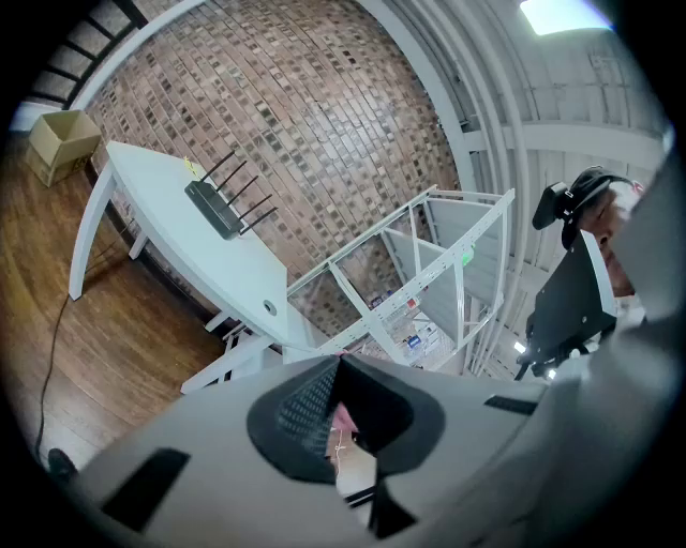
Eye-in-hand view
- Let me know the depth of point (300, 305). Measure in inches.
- The depth is 46.6 in.
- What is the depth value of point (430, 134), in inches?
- 36.7 in, roughly.
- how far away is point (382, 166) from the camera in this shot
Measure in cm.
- 95.2 cm, roughly.
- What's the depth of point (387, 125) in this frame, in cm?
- Close to 84.0 cm.
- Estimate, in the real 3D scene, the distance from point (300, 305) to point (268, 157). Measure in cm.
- roughly 99.6 cm
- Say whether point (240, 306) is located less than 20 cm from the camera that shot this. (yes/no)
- no
